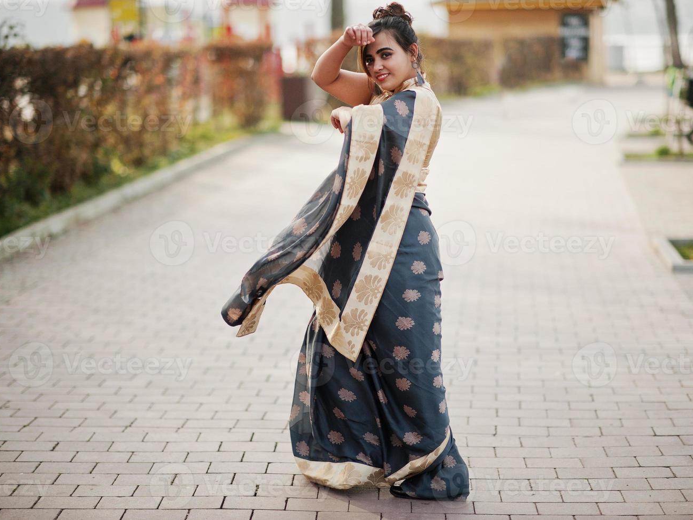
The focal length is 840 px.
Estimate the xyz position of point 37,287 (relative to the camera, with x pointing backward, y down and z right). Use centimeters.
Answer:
(-709, 23, -261)

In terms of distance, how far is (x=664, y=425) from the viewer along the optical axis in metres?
4.24

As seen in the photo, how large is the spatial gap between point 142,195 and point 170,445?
25.3 ft

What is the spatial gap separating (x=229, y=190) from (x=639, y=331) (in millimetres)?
7160

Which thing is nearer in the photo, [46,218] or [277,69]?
[46,218]

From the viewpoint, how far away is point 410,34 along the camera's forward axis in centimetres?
325

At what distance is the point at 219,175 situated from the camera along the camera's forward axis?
12.9 m

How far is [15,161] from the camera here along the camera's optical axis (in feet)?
30.0

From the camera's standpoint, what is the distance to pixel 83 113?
10499 mm

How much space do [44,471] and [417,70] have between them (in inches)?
95.9

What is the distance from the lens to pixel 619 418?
4.36 m

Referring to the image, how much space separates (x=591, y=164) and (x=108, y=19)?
128 feet

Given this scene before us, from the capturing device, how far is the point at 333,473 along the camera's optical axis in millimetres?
3543

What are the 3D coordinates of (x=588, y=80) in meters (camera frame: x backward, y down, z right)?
(-33.89, -7.25, 9.79)

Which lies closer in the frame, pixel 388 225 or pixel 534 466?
pixel 388 225

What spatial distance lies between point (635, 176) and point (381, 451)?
375 inches

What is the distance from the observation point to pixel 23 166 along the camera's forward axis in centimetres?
931

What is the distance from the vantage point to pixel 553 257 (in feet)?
25.9

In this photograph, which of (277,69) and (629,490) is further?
(277,69)

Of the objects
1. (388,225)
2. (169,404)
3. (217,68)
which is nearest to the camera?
(388,225)

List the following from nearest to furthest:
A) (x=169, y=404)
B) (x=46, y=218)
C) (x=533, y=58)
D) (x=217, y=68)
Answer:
(x=169, y=404), (x=46, y=218), (x=217, y=68), (x=533, y=58)

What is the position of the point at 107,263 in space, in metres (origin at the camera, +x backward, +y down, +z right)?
(-7.94, 0.03, -2.26)

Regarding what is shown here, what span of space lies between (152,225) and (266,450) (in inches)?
235
